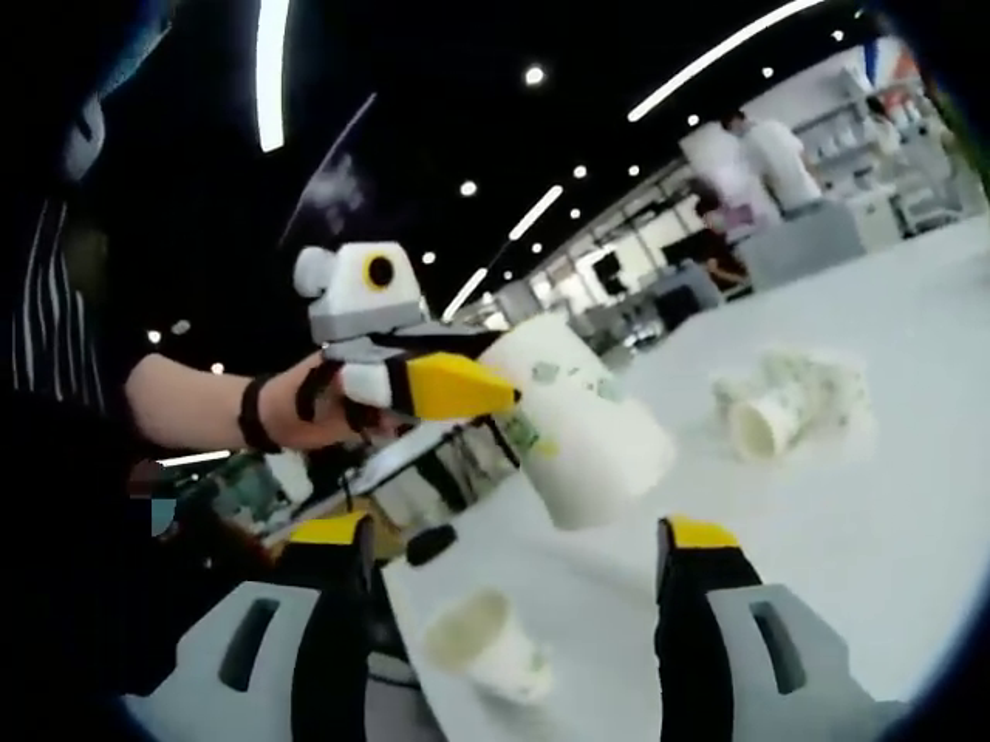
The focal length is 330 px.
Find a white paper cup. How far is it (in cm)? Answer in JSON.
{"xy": [593, 447], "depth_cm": 12.8}
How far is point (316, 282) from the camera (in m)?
0.192
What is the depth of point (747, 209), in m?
2.060
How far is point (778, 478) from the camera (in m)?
0.227
